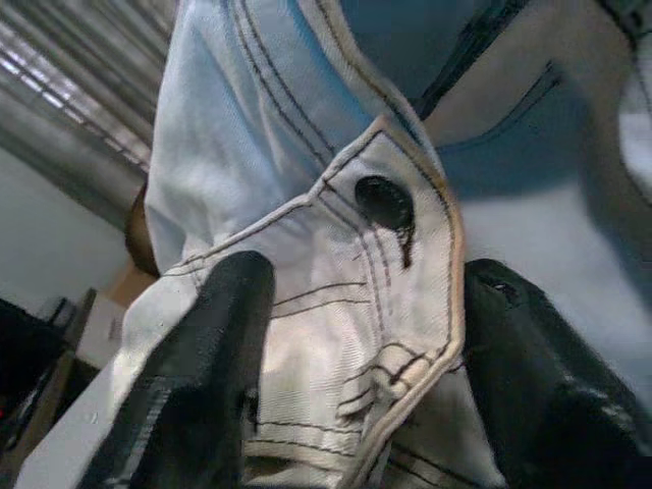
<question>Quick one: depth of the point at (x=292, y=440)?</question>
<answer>approximately 105mm</answer>
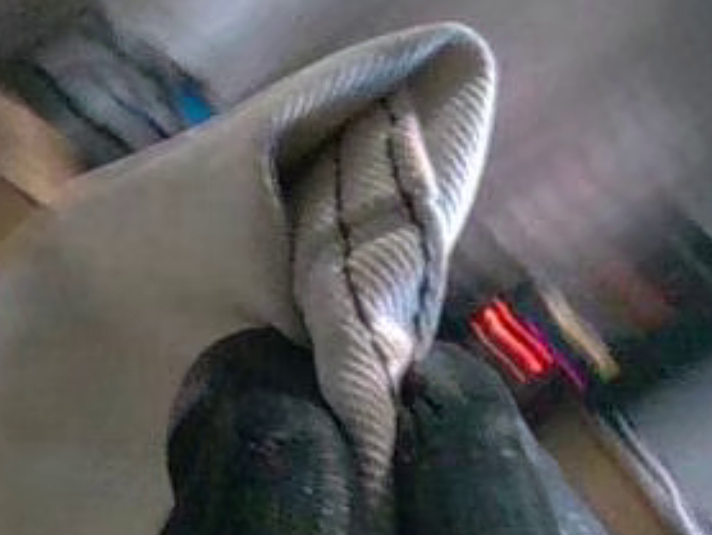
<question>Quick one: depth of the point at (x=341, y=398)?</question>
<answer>approximately 77mm</answer>
